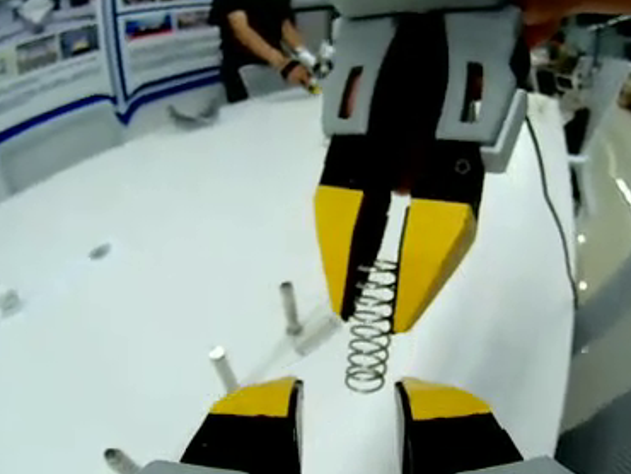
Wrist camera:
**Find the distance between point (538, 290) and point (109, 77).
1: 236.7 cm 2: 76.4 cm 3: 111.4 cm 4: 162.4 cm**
1

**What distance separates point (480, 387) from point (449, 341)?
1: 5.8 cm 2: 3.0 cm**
1

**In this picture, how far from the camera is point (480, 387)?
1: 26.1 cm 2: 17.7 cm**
1

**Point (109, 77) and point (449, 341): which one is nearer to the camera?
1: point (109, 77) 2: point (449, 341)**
2

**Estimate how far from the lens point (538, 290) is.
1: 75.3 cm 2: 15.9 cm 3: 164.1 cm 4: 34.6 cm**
4

